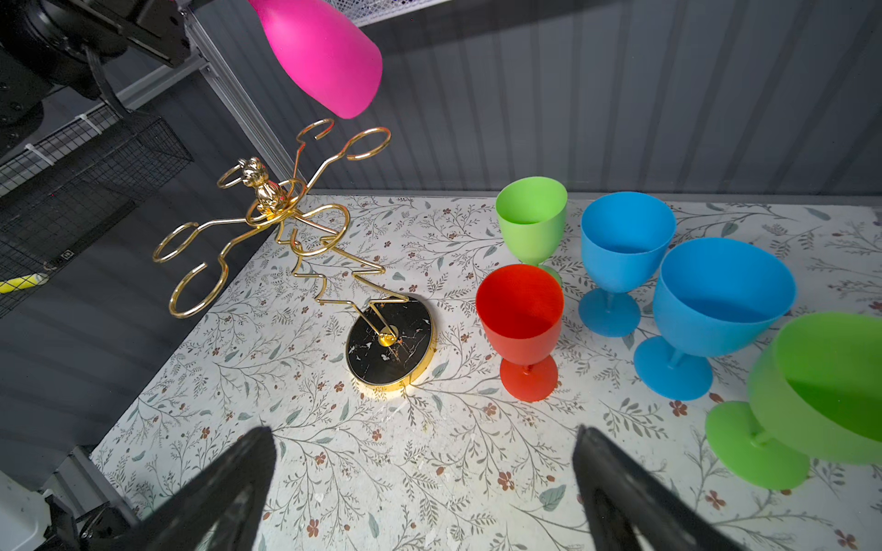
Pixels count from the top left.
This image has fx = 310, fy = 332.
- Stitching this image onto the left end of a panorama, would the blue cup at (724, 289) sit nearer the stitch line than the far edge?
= yes
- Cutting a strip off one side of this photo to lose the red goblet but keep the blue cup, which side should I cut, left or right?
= left
